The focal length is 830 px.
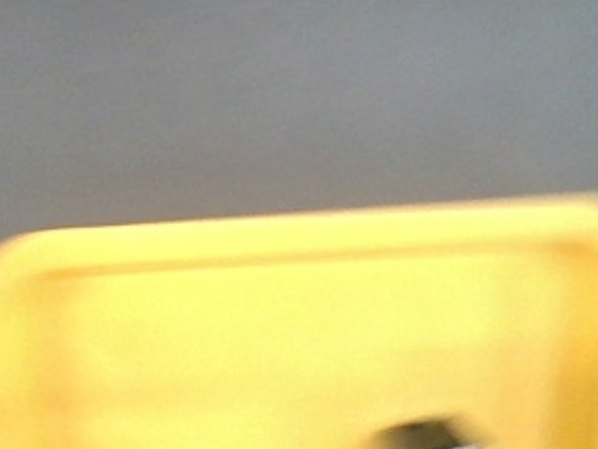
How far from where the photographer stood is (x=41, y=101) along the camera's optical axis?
0.299 meters

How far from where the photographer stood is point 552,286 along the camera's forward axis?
35.7 centimetres

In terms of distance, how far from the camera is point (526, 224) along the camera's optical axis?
327 mm

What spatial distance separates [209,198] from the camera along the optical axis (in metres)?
0.320

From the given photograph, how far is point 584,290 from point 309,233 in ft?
0.387

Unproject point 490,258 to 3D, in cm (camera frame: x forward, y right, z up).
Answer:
(34.9, 7.6, -1.5)

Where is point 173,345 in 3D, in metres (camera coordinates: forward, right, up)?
(0.326, -0.050, -0.049)

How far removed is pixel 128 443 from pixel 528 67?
8.46 inches

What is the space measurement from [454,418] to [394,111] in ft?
0.434

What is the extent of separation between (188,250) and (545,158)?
0.484ft

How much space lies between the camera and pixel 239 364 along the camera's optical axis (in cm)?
33.4

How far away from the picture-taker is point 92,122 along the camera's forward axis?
30.5cm

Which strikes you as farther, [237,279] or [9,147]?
[237,279]

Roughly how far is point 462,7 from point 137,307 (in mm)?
165

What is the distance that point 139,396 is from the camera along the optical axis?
0.326 meters

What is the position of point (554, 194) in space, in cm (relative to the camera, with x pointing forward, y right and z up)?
(35.1, 10.0, 1.0)

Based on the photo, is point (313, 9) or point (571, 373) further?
point (571, 373)

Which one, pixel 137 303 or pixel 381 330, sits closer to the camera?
pixel 137 303

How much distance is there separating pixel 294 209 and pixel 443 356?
3.56 inches

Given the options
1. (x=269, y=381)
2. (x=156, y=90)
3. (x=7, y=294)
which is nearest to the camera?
(x=7, y=294)

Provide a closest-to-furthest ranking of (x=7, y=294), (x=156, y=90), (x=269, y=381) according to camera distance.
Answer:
1. (x=7, y=294)
2. (x=156, y=90)
3. (x=269, y=381)

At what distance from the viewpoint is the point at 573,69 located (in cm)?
34.2

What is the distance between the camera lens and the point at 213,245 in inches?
11.82
